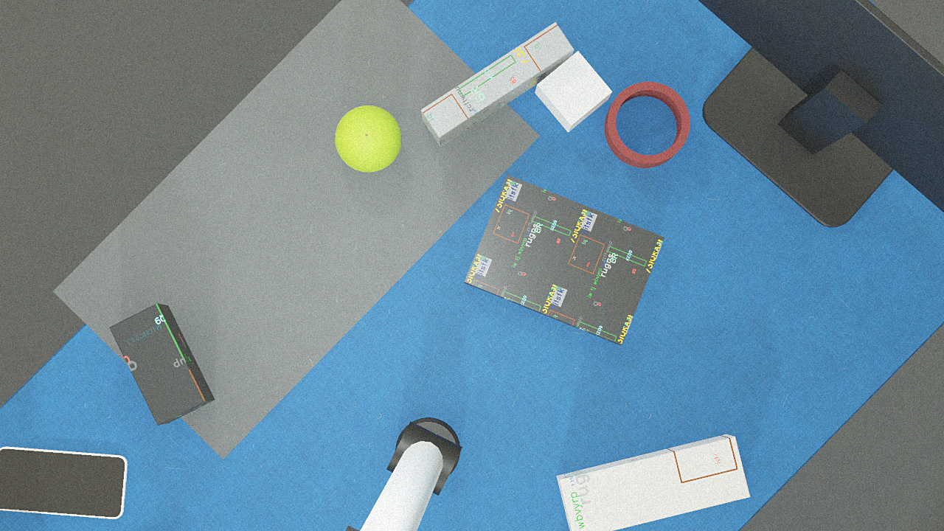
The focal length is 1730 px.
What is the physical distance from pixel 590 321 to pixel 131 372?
52.5cm

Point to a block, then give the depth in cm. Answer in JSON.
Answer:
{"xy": [573, 91], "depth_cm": 198.1}

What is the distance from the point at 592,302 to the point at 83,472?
2.043 ft

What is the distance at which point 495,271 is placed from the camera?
2000mm

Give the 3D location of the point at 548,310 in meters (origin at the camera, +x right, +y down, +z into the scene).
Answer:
(0.088, 0.052, 1.998)

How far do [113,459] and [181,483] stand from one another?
8.2 cm

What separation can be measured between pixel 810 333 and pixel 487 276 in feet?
1.263

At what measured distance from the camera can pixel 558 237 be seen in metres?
2.003

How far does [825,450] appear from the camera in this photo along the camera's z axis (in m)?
2.900

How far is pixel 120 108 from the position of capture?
2.929 metres

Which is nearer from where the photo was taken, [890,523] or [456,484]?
[456,484]

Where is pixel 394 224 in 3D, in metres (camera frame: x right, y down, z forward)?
(-0.091, -0.048, 2.032)

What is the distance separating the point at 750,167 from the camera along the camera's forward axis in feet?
6.686

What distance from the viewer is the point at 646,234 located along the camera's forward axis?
2.003 m

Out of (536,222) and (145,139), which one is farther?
(145,139)

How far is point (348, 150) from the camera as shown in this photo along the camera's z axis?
1.974 m

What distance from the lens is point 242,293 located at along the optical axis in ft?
6.651

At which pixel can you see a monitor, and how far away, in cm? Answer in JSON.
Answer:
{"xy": [844, 94], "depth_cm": 176.1}

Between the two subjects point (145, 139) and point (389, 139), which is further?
point (145, 139)
